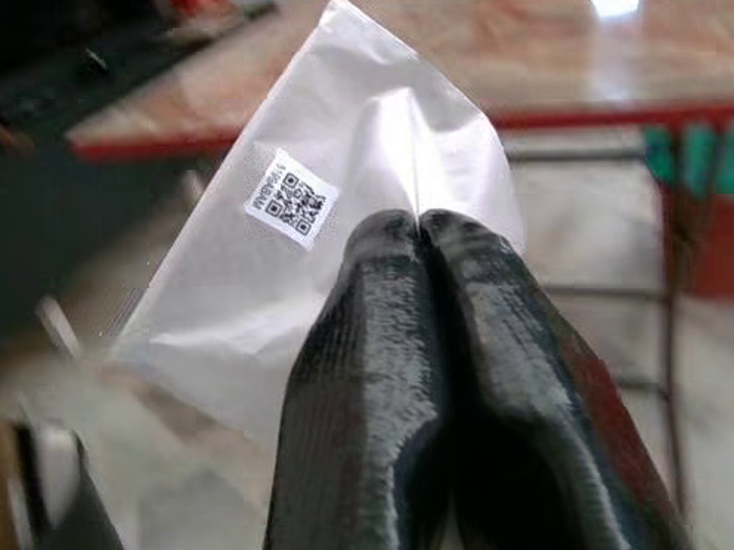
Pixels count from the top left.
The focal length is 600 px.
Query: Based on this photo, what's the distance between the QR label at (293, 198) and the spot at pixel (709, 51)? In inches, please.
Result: Approximately 17.8 inches.
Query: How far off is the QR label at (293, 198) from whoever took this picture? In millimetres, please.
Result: Approximately 113 millimetres.
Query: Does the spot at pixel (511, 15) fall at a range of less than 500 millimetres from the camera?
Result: No.
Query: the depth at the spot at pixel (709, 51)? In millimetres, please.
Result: Approximately 444 millimetres.
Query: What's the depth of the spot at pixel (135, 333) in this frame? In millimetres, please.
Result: Approximately 95 millimetres.
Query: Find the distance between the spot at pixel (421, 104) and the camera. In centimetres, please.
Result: Approximately 13.1 centimetres.
